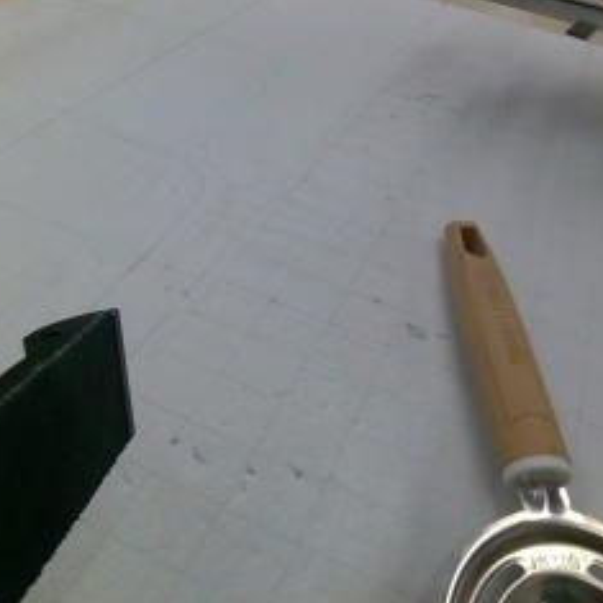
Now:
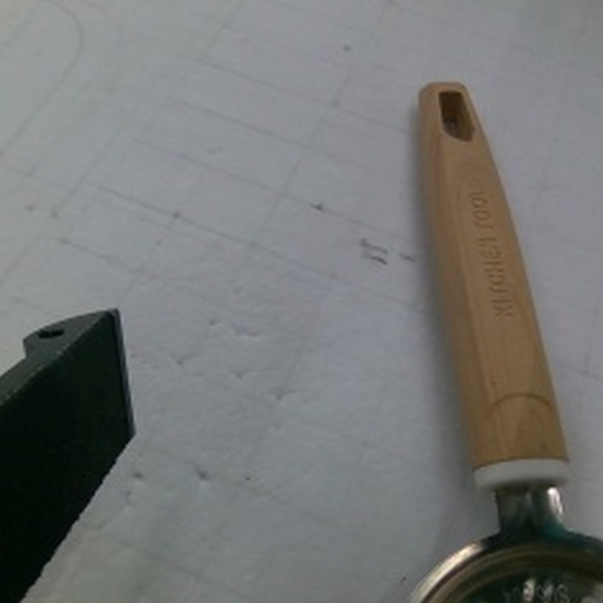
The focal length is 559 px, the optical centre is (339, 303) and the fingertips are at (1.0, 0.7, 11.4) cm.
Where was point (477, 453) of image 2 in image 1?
[503, 454]
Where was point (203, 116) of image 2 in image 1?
[290, 237]
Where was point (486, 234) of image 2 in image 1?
[500, 314]
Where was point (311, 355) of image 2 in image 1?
[375, 397]
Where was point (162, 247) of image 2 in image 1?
[264, 320]
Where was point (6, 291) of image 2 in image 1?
[152, 342]
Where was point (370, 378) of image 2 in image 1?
[419, 414]
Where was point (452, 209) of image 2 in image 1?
[475, 299]
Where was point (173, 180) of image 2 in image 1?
[269, 277]
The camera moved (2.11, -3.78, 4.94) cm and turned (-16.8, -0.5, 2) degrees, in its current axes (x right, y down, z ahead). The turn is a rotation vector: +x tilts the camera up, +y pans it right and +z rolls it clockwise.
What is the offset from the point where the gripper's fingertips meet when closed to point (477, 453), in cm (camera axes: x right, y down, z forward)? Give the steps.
Match in image 1: (503, 454)
Lens distortion: small
Corrected for the turn = (503, 454) rotated by (16.8, 0.5, -2) degrees = (505, 281)
Parallax in y = 281 - 453 = -172 px
Pixels from centre = 281 - 303 = -22 px
Depth = (focal length * move down - pixels from centre * move ahead) / parallax = (559 * (-3.78) - (-22) * 4.94) / (-172) = (-2113.02 - (-108.68)) / (-172) = -2004.34 / (-172) = 11.7 cm
Right of the camera = (x - centre x) * depth / focal length = (477 - 339) * 11.7 / 559 = 2.9 cm
Down from the camera = (y - centre y) * depth / focal length = (453 - 303) * 11.7 / 559 = 3.1 cm
From the fingertips = (right, down, depth) - fingertips = (2.9, 3.1, 11.7) - (1.0, 0.7, 11.4) = (1.9, 2.4, 0.3) cm
Is that point where the fingertips would close? no
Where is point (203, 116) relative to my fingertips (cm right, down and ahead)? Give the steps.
Match in image 1: (290, 237)
Lens distortion: small
Corrected for the turn = (290, 237) rotated by (16.8, 0.5, -2) degrees = (286, 62)
Parallax in x = 286 - 203 = 83 px
Pixels from centre = 286 - 339 = -53 px
Depth = (focal length * move right - pixels from centre * move ahead) / parallax = (559 * 2.11 - (-53) * 4.94) / 83 = (1179.49 - (-261.82)) / 83 = 1441.31 / 83 = 17.4 cm
Right of the camera = (x - centre x) * depth / focal length = (203 - 339) * 17.4 / 559 = -4.2 cm
Down from the camera = (y - centre y) * depth / focal length = (116 - 303) * 17.4 / 559 = -5.8 cm
From the fingertips = (right, down, depth) - fingertips = (-4.2, -5.8, 17.4) - (1.0, 0.7, 11.4) = (-5.2, -6.5, 6.0) cm
Is that point where the fingertips would close? no
